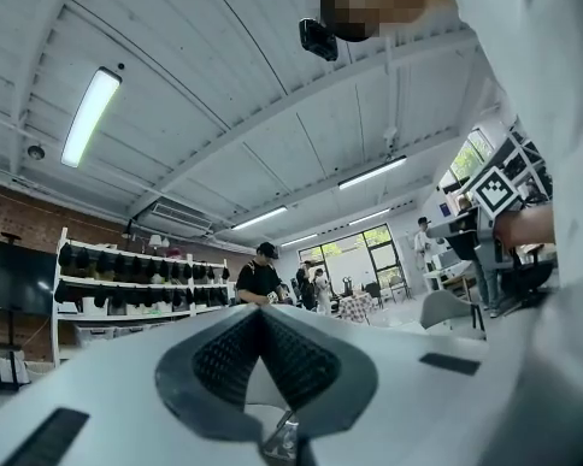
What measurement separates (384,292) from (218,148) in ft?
18.00

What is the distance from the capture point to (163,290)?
2.27 meters

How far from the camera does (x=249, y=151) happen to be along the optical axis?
2.20m

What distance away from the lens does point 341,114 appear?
1.99 meters

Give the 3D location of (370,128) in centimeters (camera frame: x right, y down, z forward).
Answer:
(118.0, -145.1, 232.0)

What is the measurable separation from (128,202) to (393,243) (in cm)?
635.2

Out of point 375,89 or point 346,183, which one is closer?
point 375,89

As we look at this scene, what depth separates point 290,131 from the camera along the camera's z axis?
6.811 feet

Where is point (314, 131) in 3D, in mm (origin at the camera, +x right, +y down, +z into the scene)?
(343, -1300, 2172)

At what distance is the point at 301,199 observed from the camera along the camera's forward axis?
3.50m

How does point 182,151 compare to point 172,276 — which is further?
point 172,276

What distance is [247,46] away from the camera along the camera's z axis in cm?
100.8

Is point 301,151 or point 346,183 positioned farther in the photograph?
point 346,183

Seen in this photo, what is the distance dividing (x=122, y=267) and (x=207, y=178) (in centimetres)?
178.6

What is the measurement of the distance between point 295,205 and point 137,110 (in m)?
3.35

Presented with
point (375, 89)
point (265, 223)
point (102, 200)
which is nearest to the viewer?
point (375, 89)

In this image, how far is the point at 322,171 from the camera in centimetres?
311.1

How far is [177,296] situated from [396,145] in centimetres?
442.9

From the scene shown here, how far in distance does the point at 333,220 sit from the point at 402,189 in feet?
6.54

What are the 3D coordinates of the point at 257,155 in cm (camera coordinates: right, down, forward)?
(-45.3, -106.8, 233.7)

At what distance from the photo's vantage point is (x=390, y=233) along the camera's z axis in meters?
4.97

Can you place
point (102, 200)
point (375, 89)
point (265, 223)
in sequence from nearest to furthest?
point (375, 89), point (102, 200), point (265, 223)

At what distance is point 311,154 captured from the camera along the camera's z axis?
2.60 m
